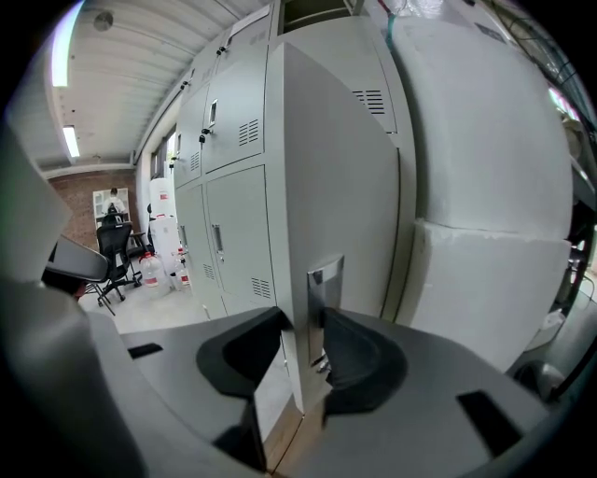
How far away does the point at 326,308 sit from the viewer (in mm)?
98

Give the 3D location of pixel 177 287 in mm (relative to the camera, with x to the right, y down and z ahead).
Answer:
(-1486, 556, 1313)

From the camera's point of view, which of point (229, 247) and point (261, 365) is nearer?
point (261, 365)

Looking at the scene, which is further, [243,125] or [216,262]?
[216,262]

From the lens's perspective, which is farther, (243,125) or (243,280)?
(243,280)

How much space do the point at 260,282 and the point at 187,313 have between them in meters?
1.367

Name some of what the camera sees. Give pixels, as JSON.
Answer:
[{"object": "metal handle", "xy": [325, 281]}]

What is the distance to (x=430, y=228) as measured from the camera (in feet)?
0.597

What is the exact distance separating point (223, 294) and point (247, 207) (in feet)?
1.305

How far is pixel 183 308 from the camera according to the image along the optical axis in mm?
1130

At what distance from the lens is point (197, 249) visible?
0.529 metres

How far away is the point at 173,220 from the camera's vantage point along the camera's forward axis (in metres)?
1.380

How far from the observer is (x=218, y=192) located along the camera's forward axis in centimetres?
39.6

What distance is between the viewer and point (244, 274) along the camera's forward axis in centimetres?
43.1

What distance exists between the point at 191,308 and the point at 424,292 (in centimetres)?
176.8

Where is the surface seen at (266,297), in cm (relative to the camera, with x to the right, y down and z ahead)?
(-11.2, 17.8, 41.5)

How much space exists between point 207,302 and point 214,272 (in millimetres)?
266

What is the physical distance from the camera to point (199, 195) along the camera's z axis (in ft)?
1.458
